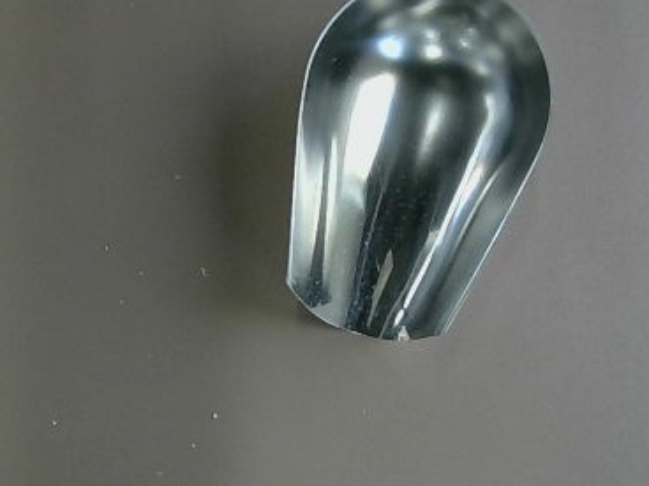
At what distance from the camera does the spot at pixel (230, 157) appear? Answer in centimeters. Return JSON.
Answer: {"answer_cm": 35.9}
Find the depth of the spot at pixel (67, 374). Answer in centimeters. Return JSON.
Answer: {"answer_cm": 35.8}
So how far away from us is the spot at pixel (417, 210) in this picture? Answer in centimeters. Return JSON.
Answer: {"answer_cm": 33.0}
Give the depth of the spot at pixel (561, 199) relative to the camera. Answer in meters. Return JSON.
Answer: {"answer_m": 0.348}
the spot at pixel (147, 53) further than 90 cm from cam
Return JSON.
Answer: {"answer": false}
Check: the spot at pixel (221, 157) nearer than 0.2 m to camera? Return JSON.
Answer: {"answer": false}
